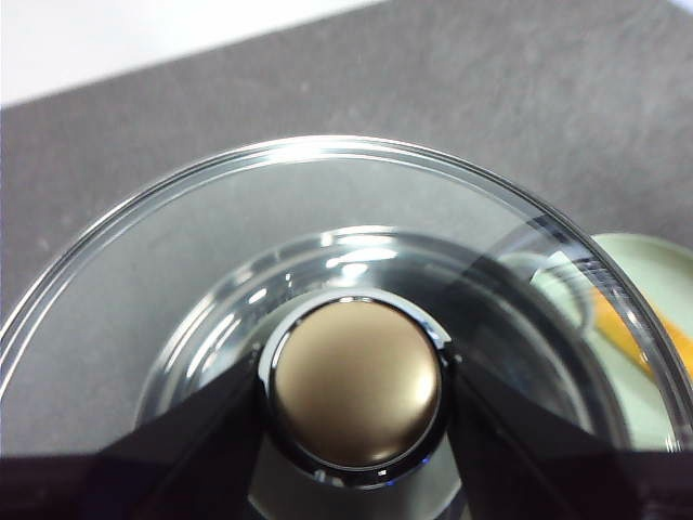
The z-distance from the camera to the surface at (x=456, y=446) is 11.1 centimetres.
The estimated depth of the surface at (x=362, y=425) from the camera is 10.2 centimetres.
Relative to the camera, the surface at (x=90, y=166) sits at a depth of 53.2 centimetres.
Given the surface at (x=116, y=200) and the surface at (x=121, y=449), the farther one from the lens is the surface at (x=116, y=200).
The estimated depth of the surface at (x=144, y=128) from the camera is 56.7 centimetres.
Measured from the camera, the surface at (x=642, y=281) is 45.4 centimetres away.
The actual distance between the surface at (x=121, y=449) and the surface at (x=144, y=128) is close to 55.8 centimetres.
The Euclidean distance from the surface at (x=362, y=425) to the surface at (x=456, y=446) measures 2.4 centimetres.
